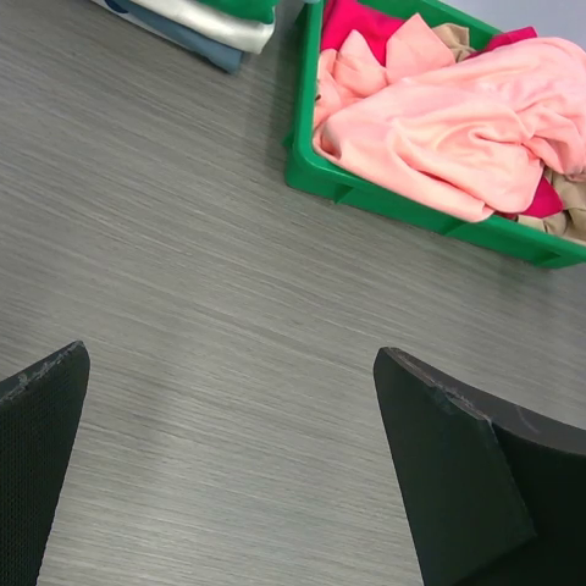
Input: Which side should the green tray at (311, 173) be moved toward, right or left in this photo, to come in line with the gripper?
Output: left
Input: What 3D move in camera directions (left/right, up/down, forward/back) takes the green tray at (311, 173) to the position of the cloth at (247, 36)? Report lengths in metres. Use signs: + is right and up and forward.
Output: -0.053, 0.127, 0.022
